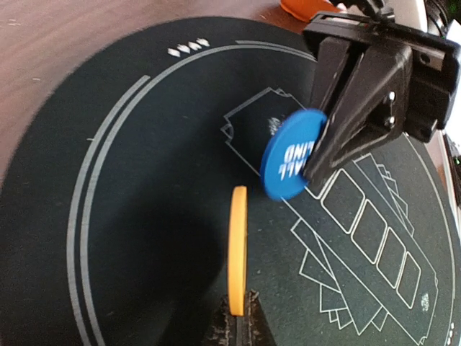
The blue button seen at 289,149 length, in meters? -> 0.047 meters
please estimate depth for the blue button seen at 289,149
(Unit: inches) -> 4.2 inches
